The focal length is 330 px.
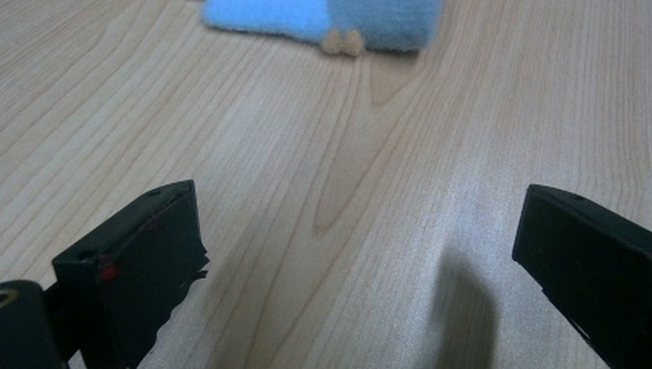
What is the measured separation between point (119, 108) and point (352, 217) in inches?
4.04

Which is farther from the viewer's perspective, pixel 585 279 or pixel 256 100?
pixel 256 100

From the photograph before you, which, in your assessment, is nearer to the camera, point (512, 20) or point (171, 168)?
point (171, 168)

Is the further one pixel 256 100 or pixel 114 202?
pixel 256 100

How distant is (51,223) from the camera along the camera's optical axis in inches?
4.32

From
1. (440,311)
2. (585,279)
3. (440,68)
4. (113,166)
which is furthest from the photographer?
(440,68)

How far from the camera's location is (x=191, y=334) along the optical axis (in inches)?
3.77

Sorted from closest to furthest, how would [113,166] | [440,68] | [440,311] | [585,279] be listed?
1. [585,279]
2. [440,311]
3. [113,166]
4. [440,68]

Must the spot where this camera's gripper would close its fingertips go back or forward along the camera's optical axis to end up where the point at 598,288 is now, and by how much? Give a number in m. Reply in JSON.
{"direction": "back", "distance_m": 0.048}

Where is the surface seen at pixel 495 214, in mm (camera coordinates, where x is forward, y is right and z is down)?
(116, 59, 10)

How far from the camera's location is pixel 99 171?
4.70 inches

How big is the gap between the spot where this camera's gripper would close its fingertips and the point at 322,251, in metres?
0.02

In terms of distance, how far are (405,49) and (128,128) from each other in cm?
11.8

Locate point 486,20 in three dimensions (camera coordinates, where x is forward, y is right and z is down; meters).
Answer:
(0.164, 0.080, -0.081)

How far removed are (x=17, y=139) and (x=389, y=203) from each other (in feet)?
0.46

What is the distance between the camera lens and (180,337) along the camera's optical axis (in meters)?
0.10

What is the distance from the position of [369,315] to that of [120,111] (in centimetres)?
12.1

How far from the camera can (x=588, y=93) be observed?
14.4 centimetres

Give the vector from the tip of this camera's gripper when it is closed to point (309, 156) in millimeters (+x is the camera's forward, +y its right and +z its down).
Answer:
(11, -16, -18)

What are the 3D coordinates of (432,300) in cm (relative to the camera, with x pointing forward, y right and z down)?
(10.2, 3.3, 3.5)

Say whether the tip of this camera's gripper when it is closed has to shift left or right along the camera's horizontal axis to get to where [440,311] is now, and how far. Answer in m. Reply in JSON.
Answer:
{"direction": "right", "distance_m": 0.025}

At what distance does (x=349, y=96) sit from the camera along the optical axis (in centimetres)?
13.8

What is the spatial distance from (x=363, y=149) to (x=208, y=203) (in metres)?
0.06

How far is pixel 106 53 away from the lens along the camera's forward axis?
0.15 m

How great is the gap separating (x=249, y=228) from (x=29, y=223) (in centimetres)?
7.3

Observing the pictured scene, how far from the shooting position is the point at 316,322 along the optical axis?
9.8 cm

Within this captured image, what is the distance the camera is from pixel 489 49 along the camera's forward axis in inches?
6.08
